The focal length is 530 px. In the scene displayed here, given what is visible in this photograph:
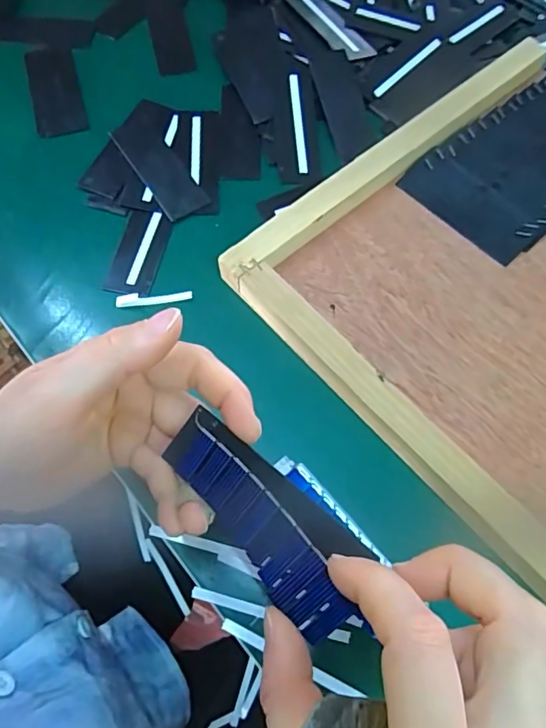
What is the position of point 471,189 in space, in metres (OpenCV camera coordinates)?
(0.136, -0.119, 0.367)

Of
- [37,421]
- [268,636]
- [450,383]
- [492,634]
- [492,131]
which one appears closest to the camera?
[492,634]

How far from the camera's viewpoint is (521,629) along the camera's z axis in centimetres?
14.3

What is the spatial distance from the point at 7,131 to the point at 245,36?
199 millimetres

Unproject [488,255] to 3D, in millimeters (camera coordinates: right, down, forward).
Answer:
(139, -70, 345)

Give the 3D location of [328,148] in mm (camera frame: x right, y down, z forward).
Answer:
(41, -158, 393)

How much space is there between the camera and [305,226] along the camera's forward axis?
33.3 centimetres

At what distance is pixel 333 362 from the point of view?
294mm

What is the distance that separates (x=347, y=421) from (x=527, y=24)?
1.279ft

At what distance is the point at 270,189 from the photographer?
0.373 m

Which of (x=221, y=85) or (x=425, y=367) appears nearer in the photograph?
(x=425, y=367)

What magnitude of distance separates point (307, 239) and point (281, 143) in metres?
0.091

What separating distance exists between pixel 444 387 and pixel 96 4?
1.438 ft

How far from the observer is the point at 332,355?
296 millimetres

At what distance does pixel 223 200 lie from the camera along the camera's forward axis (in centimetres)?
36.9

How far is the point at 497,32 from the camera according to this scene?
44.0 cm

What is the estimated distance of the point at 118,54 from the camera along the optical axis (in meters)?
0.438

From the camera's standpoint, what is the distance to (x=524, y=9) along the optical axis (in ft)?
1.501

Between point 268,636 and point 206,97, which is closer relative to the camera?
point 268,636

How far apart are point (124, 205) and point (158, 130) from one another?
2.67 inches

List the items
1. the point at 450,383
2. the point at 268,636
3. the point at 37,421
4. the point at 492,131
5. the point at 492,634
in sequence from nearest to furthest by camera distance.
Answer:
the point at 492,634 → the point at 268,636 → the point at 37,421 → the point at 450,383 → the point at 492,131

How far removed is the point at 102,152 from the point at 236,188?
103 mm

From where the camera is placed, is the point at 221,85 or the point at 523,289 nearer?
the point at 523,289
